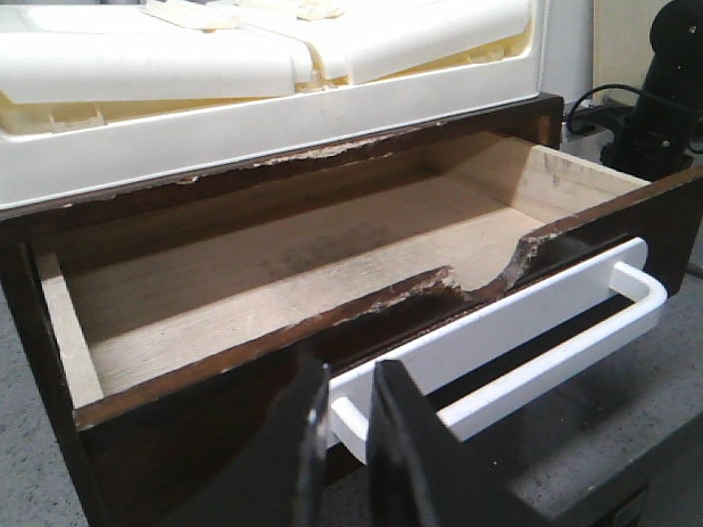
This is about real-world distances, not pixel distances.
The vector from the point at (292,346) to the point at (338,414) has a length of 32 millimetres.
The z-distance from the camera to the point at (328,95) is 290 millimetres.
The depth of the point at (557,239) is 242 millimetres.
